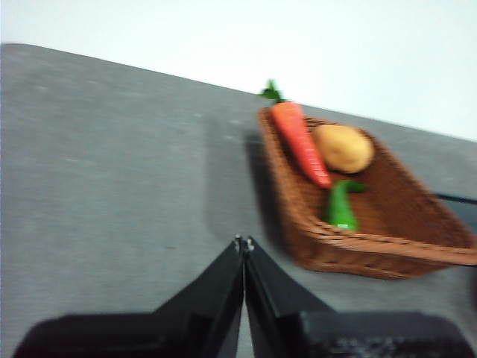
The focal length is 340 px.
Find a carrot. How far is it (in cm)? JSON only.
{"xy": [287, 113], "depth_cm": 46.3}
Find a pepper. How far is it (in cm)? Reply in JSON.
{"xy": [341, 218], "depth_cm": 33.7}
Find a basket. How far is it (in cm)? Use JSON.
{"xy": [383, 247], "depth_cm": 27.6}
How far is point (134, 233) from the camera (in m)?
0.30
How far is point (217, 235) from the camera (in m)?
0.33
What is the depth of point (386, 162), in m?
0.46
